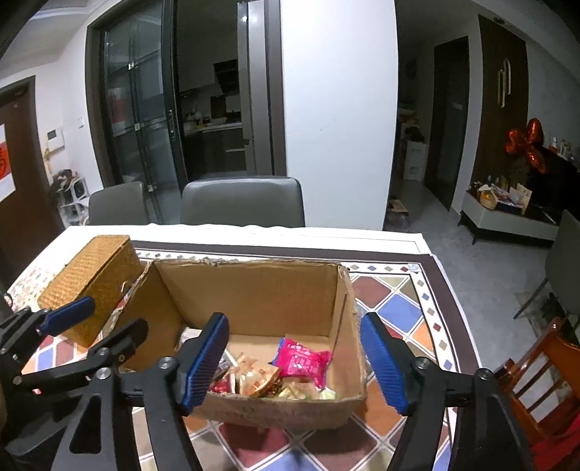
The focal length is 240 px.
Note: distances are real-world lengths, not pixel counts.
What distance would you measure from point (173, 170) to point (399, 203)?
1.808 m

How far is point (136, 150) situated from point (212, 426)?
185.9 cm

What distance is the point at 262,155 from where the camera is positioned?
141.7cm

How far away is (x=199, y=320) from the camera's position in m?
0.313

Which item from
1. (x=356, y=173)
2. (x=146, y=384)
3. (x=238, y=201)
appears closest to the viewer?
(x=146, y=384)

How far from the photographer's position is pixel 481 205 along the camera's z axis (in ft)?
5.034

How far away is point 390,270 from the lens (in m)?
0.448

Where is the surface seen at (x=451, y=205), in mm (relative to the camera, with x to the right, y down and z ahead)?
(1822, -368, 2206)

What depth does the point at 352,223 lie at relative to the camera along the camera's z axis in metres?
1.409

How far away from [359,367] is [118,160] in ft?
6.923

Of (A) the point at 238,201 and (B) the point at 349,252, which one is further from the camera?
(A) the point at 238,201

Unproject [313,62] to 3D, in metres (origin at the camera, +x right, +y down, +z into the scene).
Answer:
(0.110, -0.873, 0.945)

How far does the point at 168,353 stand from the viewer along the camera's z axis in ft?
0.848

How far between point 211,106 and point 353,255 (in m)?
3.685

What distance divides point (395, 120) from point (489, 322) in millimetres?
1348

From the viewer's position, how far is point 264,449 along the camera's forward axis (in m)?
0.186

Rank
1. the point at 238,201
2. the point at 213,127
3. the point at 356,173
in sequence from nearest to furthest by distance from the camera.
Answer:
the point at 238,201, the point at 356,173, the point at 213,127

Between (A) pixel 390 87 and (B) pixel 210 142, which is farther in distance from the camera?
(B) pixel 210 142

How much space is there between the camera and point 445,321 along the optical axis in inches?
12.62

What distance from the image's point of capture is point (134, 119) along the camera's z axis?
4.227ft

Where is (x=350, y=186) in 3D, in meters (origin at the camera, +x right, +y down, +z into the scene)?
(0.340, -0.279, 1.290)

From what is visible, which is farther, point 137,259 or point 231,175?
point 231,175

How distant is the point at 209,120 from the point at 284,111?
2.787 metres
